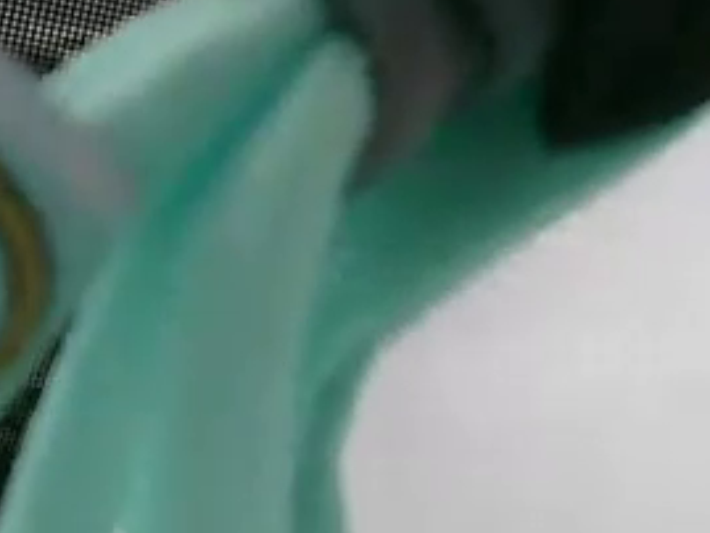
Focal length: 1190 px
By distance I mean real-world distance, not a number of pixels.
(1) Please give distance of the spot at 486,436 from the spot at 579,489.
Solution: 5.9 cm.
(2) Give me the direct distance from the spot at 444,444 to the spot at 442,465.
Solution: 1.4 cm.
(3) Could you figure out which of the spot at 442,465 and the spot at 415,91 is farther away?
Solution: The spot at 442,465.
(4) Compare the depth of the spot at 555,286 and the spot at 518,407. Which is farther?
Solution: The spot at 555,286.
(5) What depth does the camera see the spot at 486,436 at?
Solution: 43.4 cm.
